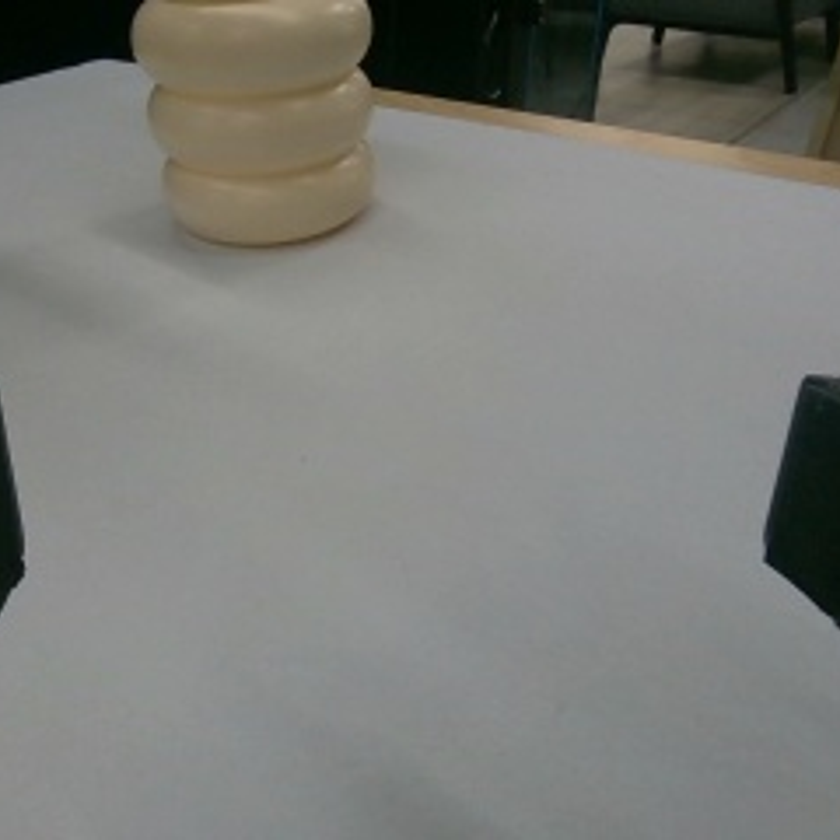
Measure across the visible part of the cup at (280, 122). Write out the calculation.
Actual span ≈ 9.6 cm
Endpoints: (148, 122), (369, 122)
Span in the image = 369 - 148 = 221 px
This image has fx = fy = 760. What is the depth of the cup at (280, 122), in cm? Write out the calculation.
Depth = focal length · actual span / span in the image = 760 · 9.6 / 221 = 33.0 cm
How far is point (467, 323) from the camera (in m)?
0.282
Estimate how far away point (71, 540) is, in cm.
20.5
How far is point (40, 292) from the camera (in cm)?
32.3
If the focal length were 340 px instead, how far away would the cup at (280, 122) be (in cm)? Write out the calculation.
Depth = focal length · actual span / span in the image = 340 · 9.6 / 221 = 14.8 cm
